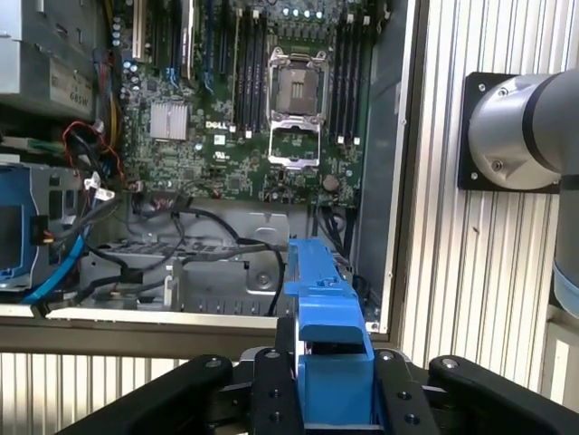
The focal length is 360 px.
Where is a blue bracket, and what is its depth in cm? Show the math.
Pixel: (336, 362)
Endpoints: (298, 336), (364, 327)
Apparent size = √((364 - 298)² + (336 - 327)²) = 67 px
Physical size ≈ 2.0 cm
Depth = focal length · physical size / apparent size = 360 · 2.0 / 67 = 10.7 cm
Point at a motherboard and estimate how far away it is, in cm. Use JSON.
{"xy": [244, 95], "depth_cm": 45.4}
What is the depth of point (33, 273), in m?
0.324
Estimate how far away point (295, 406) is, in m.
0.086
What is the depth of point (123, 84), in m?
0.443
